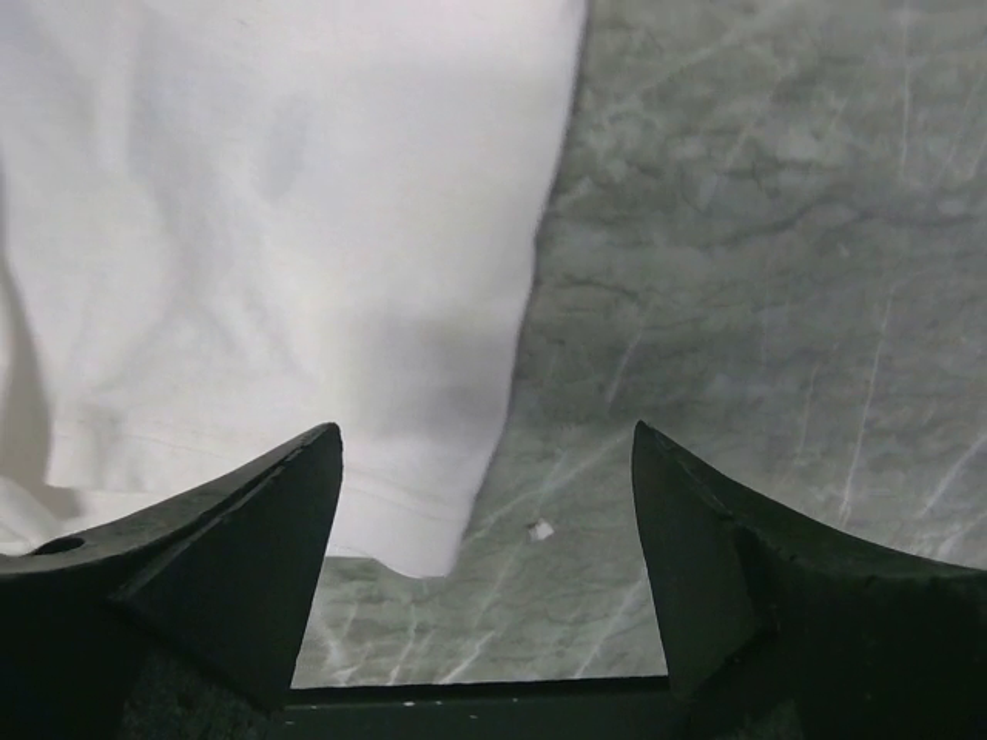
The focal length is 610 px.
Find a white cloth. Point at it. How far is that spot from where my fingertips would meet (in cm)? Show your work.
Where the fingertips would meet: at (484, 441), depth ~ 14.9 cm
White cloth: at (275, 201), depth ~ 17.0 cm
Forward = object depth - fingertip depth = 17.0 - 14.9 = 2.1 cm
Right of the fingertips ~ -6.0 cm
Down from the fingertips ~ -6.5 cm
Straight-line distance = sqrt(forward**2 + right**2 + down**2) = sqrt(2.1**2 + (-6.0)**2 + (-6.5)**2) = 9.1 cm
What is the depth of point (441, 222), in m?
0.177
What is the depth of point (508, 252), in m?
0.182
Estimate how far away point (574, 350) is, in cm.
19.6
